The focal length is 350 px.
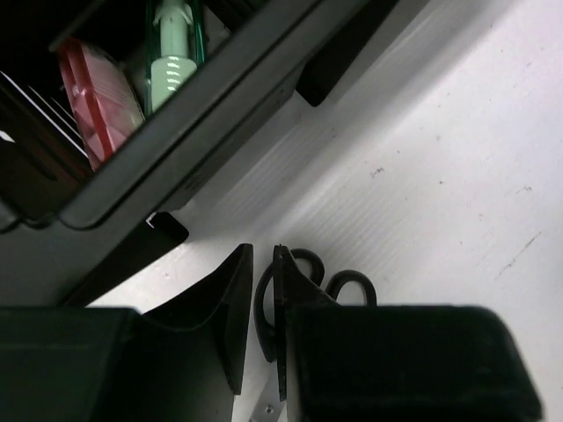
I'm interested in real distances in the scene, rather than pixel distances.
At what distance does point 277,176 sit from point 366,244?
61 mm

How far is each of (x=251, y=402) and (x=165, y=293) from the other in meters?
0.075

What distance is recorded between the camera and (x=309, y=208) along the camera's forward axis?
186 mm

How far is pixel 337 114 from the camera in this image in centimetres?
18.5

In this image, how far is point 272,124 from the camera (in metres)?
0.183

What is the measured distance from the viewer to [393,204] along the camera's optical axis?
0.189 m

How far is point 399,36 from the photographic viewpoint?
18.6 centimetres

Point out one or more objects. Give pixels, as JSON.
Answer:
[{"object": "black organizer", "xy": [201, 132]}]

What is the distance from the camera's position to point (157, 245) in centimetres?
15.1

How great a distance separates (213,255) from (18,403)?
0.507 feet

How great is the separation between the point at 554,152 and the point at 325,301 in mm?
191

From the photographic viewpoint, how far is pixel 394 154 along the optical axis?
0.616 feet

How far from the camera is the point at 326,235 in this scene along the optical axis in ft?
0.613

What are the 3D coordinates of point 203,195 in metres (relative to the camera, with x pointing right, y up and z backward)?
(-0.037, 0.010, -0.182)

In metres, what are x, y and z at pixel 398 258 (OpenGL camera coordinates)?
(0.068, -0.024, -0.190)
